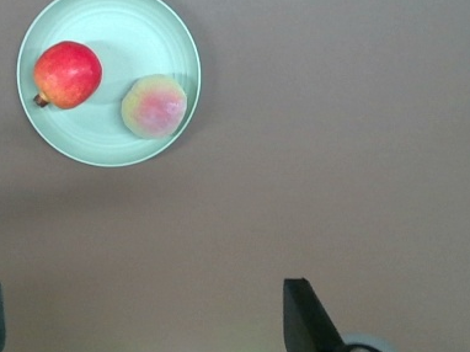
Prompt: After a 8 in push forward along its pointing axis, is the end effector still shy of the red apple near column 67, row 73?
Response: Yes

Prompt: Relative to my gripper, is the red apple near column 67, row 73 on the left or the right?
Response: left

